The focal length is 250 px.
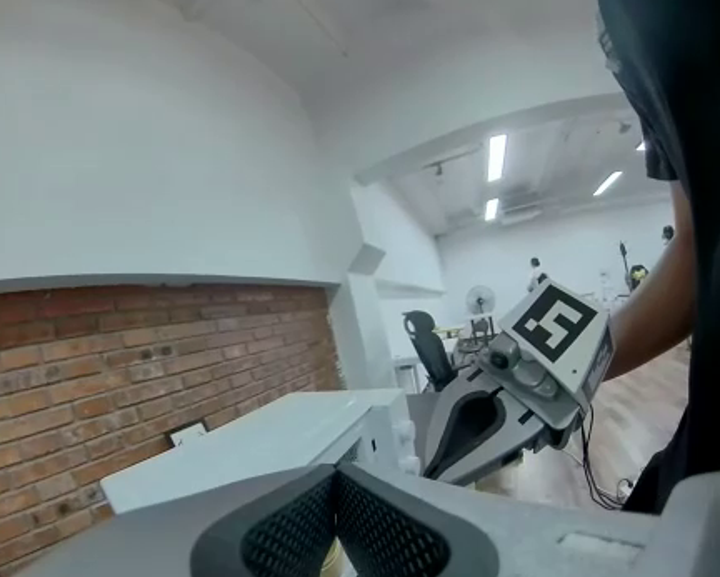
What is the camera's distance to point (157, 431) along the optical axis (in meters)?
0.56

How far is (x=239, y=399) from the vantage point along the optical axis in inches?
34.42

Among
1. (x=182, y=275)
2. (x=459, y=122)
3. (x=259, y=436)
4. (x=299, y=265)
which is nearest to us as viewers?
(x=259, y=436)

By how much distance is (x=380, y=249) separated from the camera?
1766 mm

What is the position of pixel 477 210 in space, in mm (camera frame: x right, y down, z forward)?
(2752, -1874, 5736)

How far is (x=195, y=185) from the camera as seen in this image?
2.665 ft

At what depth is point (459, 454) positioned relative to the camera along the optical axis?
0.17m

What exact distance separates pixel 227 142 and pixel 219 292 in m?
0.69

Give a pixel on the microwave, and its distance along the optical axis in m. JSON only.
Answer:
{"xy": [249, 444], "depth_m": 0.307}

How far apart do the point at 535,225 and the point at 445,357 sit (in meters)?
6.15

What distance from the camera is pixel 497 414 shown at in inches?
7.11

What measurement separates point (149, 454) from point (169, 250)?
64.3cm

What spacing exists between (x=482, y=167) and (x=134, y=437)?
5.01 m

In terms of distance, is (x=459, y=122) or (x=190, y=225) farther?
(x=459, y=122)

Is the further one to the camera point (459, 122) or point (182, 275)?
point (459, 122)

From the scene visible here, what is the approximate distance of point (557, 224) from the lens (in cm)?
552.8

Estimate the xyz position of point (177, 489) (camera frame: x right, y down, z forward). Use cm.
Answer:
(-21.3, 22.8, 19.0)

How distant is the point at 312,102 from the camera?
1863 millimetres
